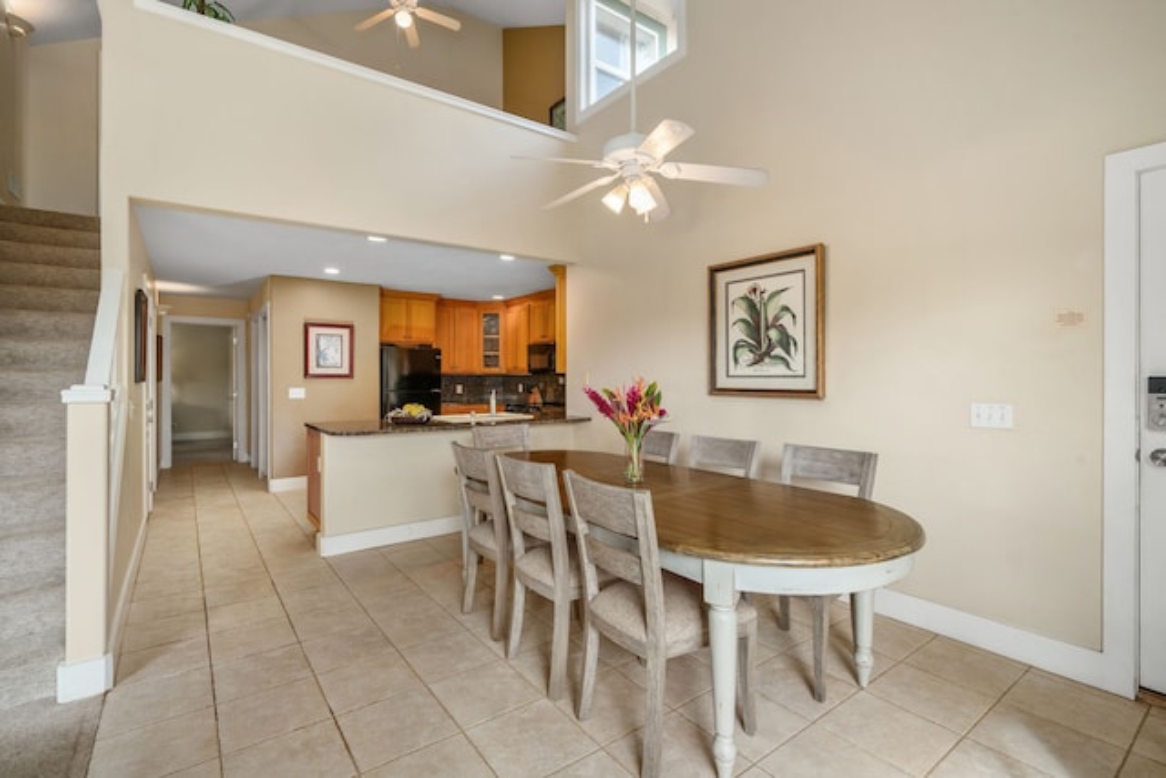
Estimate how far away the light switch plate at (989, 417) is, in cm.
238.5
